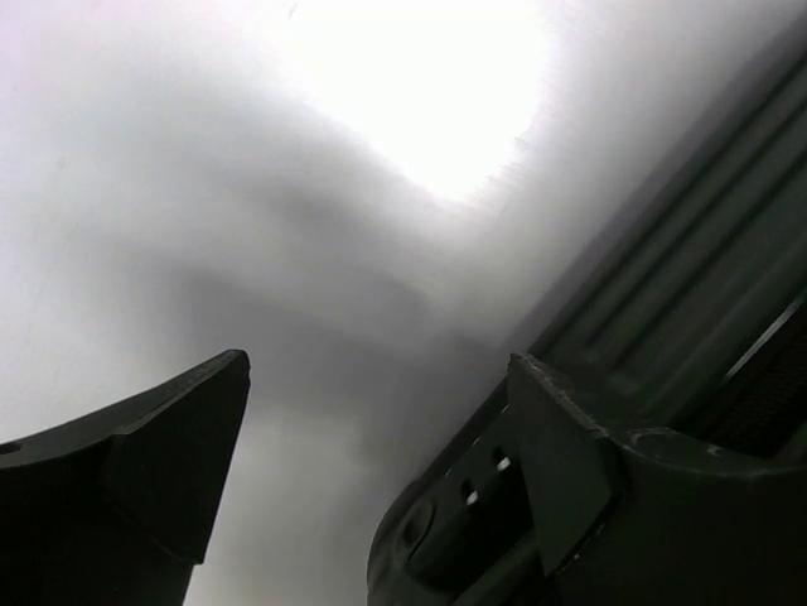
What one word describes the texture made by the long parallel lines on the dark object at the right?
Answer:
Ribbed
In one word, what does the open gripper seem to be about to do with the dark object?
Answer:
Grasping
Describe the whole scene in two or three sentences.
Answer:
Two dark gripper fingers are spread apart over a pale, shiny surface with a bright glare near the top. A large dark object with a rounded end runs diagonally along the right side, partly behind the right finger. Soft shadows fall across the surface in the middle.
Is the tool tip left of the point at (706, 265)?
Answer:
Yep.
